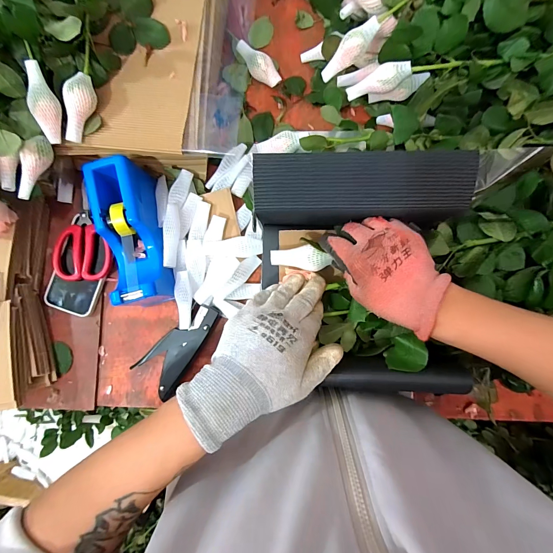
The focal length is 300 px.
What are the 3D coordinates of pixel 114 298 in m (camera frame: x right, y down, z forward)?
(-0.207, 0.028, 0.375)

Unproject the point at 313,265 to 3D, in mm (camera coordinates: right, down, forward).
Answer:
(42, -12, 338)

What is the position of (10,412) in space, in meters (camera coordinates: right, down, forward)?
(-0.950, 0.484, 1.053)

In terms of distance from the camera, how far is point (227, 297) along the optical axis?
0.446m

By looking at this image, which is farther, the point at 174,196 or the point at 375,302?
the point at 174,196

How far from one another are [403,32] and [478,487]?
47.7 cm

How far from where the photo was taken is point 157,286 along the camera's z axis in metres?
0.383

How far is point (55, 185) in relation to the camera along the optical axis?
0.471 m

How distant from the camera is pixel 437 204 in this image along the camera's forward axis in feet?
0.956

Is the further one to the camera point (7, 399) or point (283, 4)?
point (283, 4)

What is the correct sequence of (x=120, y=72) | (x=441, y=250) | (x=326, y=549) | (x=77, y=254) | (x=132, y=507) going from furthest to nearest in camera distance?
(x=77, y=254) → (x=120, y=72) → (x=441, y=250) → (x=132, y=507) → (x=326, y=549)

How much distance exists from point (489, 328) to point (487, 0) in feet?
1.217

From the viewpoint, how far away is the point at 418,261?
27.5 cm

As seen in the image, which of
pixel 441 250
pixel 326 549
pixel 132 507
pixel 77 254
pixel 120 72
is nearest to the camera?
pixel 326 549

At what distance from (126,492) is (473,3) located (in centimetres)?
62.2

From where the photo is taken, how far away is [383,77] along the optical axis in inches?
15.40

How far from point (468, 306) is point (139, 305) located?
438mm

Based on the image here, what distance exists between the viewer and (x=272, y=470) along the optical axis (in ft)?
0.753

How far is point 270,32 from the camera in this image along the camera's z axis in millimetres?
500

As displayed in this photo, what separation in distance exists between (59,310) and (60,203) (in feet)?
0.581

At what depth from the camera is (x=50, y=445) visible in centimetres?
92.5

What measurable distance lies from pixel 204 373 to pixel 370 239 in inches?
7.64

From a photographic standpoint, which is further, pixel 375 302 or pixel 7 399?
pixel 7 399
